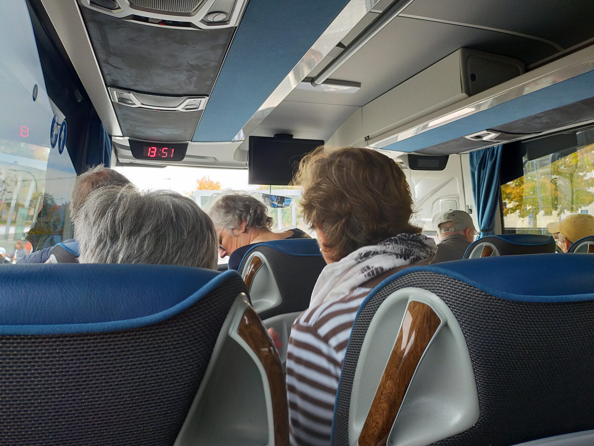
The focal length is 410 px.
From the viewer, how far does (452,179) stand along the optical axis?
6256 mm

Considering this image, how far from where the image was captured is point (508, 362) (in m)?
0.59

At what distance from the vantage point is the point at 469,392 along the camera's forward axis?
0.61 meters

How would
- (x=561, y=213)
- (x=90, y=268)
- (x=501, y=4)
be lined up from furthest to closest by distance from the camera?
(x=561, y=213), (x=501, y=4), (x=90, y=268)

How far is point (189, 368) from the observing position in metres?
0.55

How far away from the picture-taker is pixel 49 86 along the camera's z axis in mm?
3063

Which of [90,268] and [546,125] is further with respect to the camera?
[546,125]

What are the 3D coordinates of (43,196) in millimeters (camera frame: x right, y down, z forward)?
(-1882, -196, 3055)

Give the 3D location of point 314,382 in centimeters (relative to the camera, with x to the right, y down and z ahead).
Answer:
(4, 38, 100)

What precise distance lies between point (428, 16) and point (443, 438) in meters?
2.83

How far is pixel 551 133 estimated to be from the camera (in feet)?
15.6

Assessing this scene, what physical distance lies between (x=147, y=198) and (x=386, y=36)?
103 inches

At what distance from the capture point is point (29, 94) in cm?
257

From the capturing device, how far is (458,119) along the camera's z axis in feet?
12.0

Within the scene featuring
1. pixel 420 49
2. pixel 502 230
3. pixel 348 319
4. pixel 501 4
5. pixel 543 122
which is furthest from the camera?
pixel 502 230

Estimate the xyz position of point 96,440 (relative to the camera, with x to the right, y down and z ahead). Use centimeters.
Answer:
(-26, 29, 55)

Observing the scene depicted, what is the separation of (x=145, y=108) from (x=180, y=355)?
318 cm

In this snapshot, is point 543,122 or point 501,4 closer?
point 501,4

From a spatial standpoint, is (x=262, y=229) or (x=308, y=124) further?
(x=308, y=124)

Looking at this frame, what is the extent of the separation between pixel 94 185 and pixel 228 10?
113cm

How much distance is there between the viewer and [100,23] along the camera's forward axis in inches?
79.9

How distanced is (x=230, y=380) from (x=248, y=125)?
3542mm

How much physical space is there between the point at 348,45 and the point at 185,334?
3.09m
